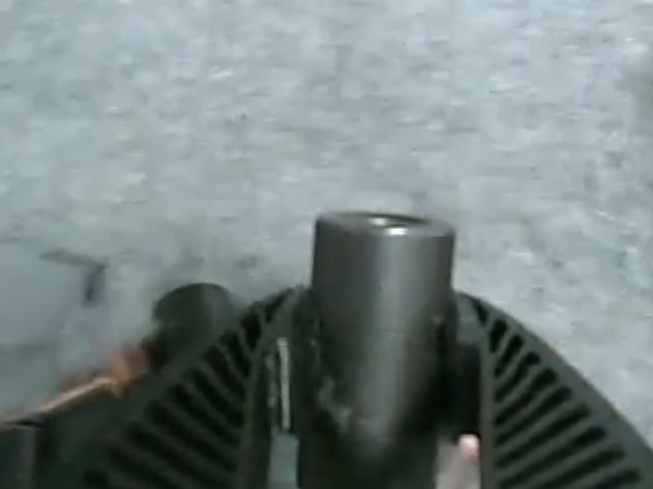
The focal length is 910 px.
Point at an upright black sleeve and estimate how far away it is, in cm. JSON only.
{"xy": [370, 352], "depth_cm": 11.5}
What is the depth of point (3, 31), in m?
0.290
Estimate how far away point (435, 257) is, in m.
0.118
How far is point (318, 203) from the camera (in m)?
0.243
